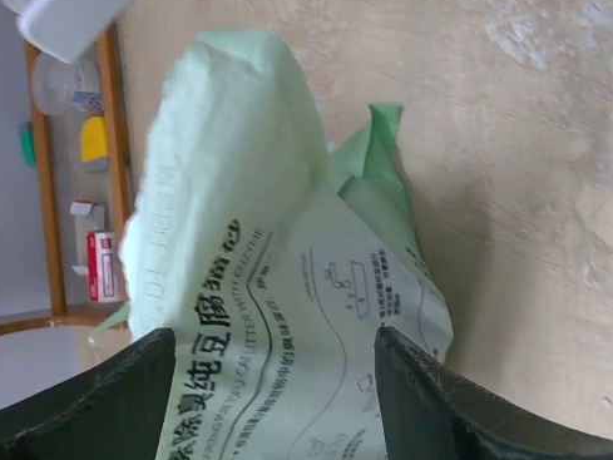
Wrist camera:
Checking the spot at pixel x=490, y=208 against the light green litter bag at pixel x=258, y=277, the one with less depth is the light green litter bag at pixel x=258, y=277.
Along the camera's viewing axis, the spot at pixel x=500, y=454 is 60 millimeters out.
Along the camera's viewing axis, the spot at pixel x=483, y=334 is 275 millimeters out.
